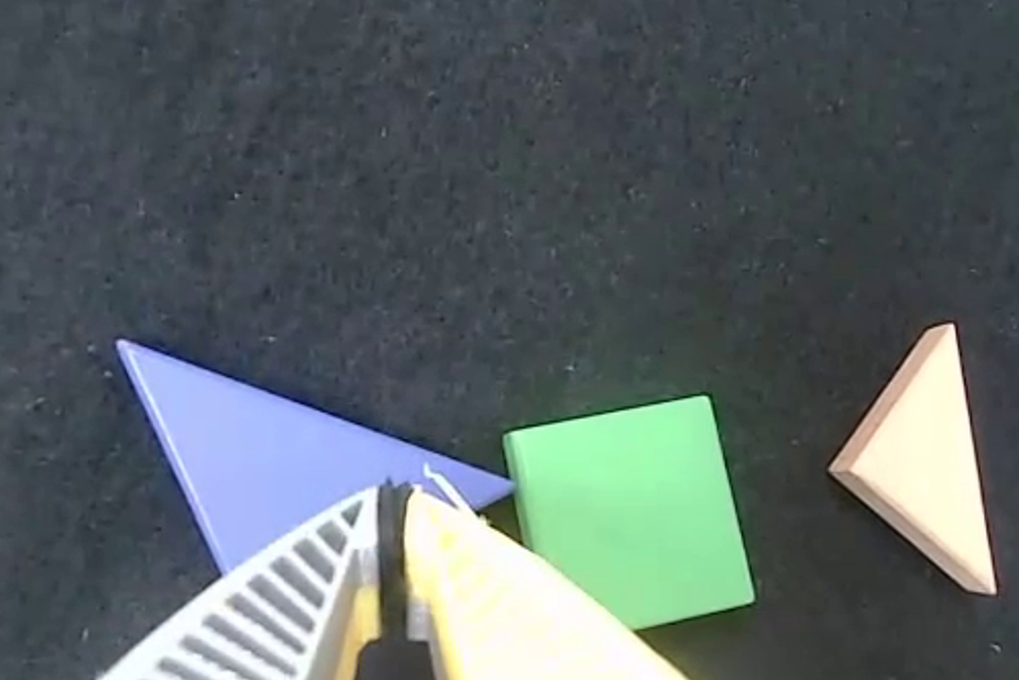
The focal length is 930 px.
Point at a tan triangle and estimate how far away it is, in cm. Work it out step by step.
Position in the image: (926, 460)
Opposite edges: (837, 479), (976, 458)
Size in pixels = √((976 − 837)² + (479 − 458)²) = 141 px
Physical size ≈ 2.5 cm
Distance from the camera = focal length × physical size ÷ size in pixels = 930 × 2.5 ÷ 141 = 16.5 cm
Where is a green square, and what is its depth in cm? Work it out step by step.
Position in the image: (629, 511)
Opposite edges: (605, 414), (652, 627)
Size in pixels = √((652 − 605)² + (627 − 414)²) = 218 px
Physical size ≈ 3.5 cm
Distance from the camera = focal length × physical size ÷ size in pixels = 930 × 3.5 ÷ 218 = 14.9 cm
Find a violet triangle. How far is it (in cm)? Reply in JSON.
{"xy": [250, 448], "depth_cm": 14.4}
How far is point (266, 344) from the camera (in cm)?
15.3
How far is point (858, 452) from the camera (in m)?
0.162
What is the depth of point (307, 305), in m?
0.155
